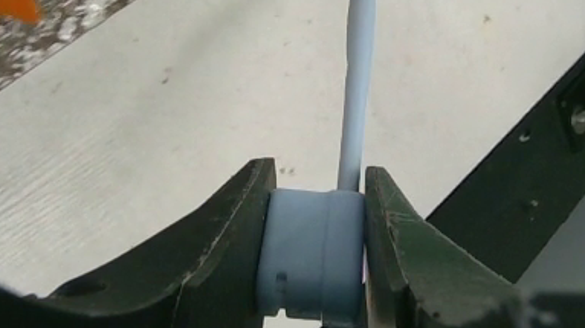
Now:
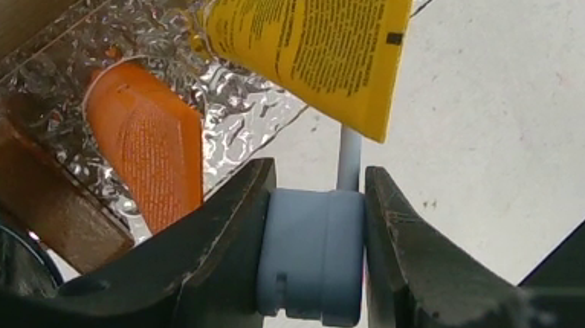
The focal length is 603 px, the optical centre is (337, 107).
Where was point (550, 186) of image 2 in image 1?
[406, 164]
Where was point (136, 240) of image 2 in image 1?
out of view
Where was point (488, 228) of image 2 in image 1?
hidden
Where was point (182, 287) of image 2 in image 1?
on the gripper
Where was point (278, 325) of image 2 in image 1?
hidden
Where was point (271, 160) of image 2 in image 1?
on the gripper
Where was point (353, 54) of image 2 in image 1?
out of view
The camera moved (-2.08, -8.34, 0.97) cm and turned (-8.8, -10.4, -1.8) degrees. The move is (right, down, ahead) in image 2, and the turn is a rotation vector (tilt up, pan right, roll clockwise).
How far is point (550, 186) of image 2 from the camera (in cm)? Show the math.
Match in image 1: (406, 164)
Lens distortion: small
Without the rotation = (406, 164) rotated by (8.8, 10.4, 1.8) degrees = (520, 75)
Disparity in y = 75 − 186 = -111 px
Pixels from centre = 75 − 107 = -32 px
Depth = (focal length × move down − pixels from centre × move ahead) ÷ disparity = (603 × (-8.34) − (-32) × 0.97) ÷ (-111) = (-5029.02 − (-31.04)) ÷ (-111) = -4997.98 ÷ (-111) = 45.0 cm
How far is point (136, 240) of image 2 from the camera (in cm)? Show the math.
Match in image 1: out of view, so can't triangulate
Depth ≈ 20.8 cm
